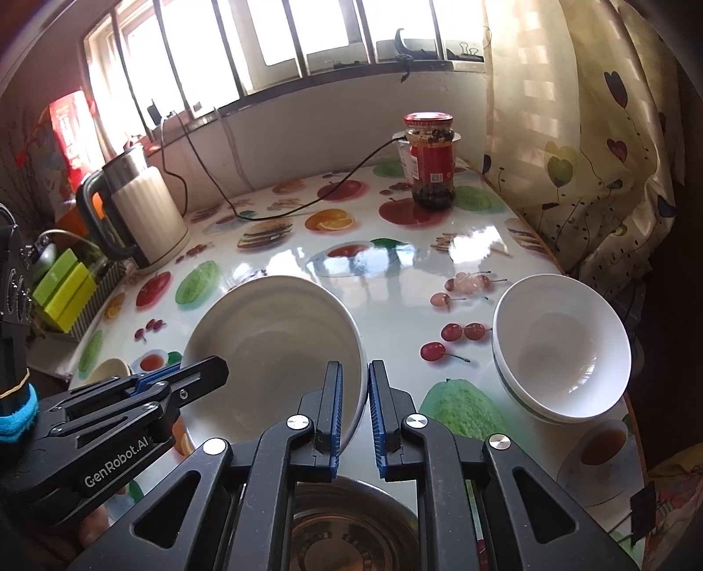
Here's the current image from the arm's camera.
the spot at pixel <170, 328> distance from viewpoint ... 296 mm.
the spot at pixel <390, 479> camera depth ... 64 mm.
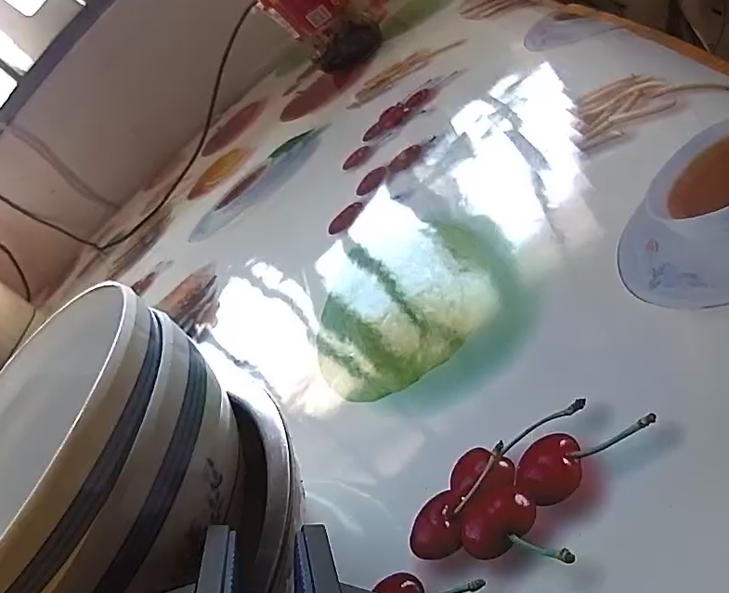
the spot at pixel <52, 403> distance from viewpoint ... 164 mm.
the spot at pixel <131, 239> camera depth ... 549 mm.
